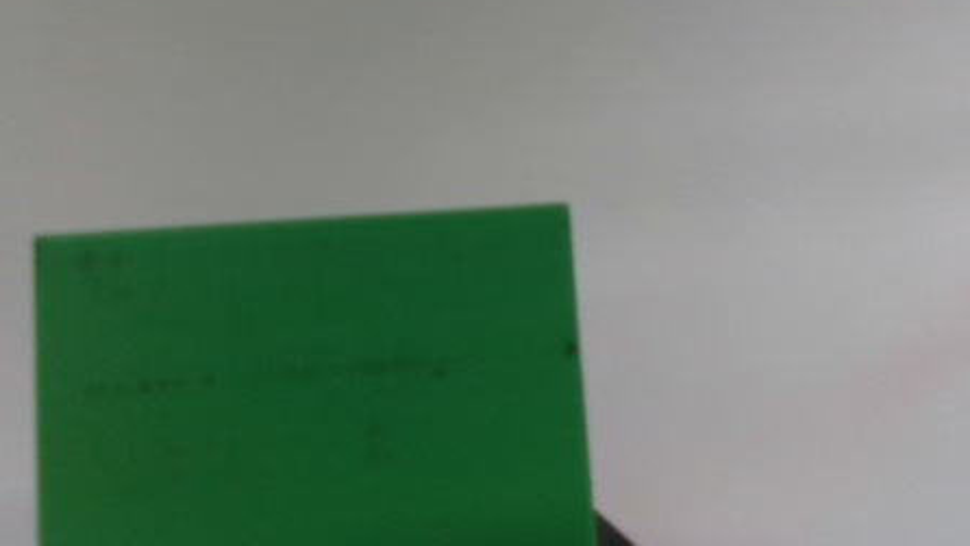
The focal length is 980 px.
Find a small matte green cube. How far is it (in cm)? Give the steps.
Pixel: (307, 383)
Endpoints: (38, 382), (581, 375)
Size in the image = √((581 − 38)² + (382 − 375)²) = 543 px
Real size ≈ 5.1 cm
Distance from the camera = focal length × real size ÷ size in the image = 980 × 5.1 ÷ 543 = 9.2 cm
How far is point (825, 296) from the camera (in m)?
0.305
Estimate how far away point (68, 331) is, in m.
0.093
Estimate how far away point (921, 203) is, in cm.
30.8
